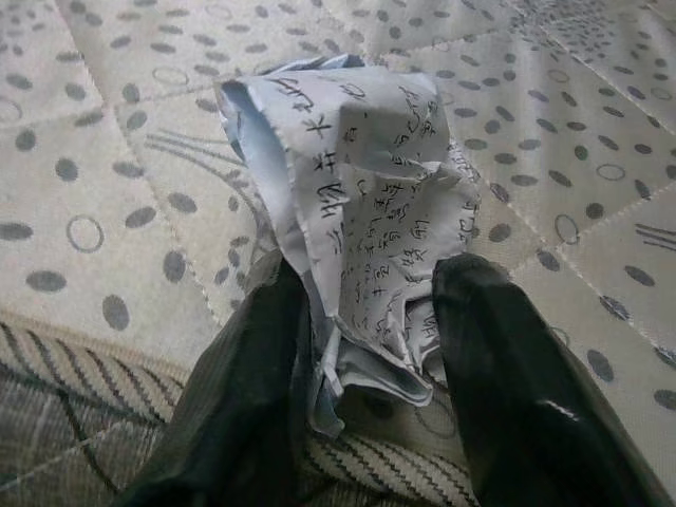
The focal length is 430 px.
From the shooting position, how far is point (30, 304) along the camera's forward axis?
0.308 feet

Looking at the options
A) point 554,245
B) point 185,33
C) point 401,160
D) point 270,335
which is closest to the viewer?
point 270,335

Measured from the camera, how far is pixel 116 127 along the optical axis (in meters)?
0.125

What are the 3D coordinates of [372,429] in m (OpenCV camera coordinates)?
(0.007, 0.037, 0.088)

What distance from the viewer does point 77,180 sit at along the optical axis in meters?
0.113

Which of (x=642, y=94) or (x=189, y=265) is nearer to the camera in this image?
(x=189, y=265)

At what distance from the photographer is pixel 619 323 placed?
118mm

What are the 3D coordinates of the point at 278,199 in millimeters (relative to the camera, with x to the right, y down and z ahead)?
(-11, -10, 81)

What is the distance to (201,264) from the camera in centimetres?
10.6

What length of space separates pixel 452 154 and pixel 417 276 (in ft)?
0.121

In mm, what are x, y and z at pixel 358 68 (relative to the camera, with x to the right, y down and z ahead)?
(5, -40, 94)

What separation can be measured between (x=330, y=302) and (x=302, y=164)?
0.027 m

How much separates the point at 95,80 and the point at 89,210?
2.01 inches

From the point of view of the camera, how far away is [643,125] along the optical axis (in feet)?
0.575

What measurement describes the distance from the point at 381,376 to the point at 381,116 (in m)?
0.054

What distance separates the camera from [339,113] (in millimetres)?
75

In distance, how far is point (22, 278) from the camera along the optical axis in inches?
3.81

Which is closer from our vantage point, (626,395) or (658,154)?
(626,395)

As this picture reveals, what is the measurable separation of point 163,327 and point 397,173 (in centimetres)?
6.3

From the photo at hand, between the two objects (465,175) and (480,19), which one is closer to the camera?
(465,175)

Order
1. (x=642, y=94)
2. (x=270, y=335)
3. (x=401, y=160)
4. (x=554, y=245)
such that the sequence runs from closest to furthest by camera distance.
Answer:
(x=270, y=335) → (x=401, y=160) → (x=554, y=245) → (x=642, y=94)

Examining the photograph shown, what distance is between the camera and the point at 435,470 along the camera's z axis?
86 mm
